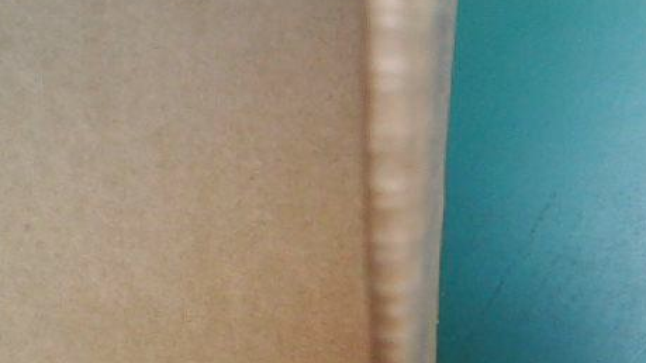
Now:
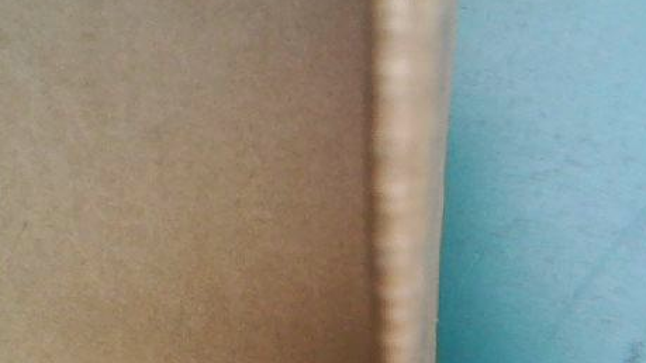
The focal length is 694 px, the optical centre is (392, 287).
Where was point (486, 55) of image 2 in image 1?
out of view
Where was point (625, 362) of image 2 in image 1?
out of view
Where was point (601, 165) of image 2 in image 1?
out of view
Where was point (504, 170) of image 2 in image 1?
out of view
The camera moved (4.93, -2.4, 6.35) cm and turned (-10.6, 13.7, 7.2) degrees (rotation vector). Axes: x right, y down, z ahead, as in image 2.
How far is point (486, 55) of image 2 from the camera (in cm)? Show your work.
Same point in image 1: out of view, so can't triangulate
Depth by eye ~ 28.0 cm
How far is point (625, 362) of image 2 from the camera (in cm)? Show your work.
Same point in image 1: out of view, so can't triangulate
Depth by eye ~ 27.2 cm
